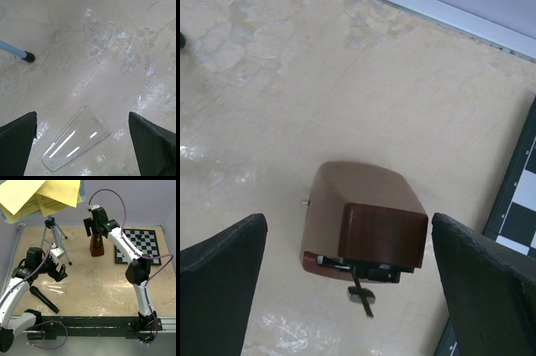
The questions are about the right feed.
Q: Give me the depth of the metronome at x=364, y=223. Measure in inches. Number only.
A: 5.5
Q: By how much, and which way, is the metronome at x=364, y=223 off to the side of the gripper, in inches? Number only. Use signs: + is right.
A: 0.3
